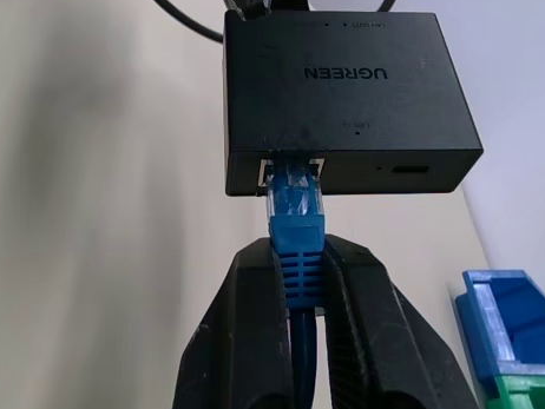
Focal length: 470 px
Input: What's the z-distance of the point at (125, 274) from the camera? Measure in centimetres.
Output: approximately 21.1 cm
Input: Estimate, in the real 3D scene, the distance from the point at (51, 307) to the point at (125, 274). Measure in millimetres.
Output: approximately 40 mm
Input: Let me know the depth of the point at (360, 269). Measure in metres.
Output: approximately 0.082 m
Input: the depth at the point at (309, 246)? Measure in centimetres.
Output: approximately 9.6 cm
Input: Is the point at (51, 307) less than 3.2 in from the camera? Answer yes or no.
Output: no
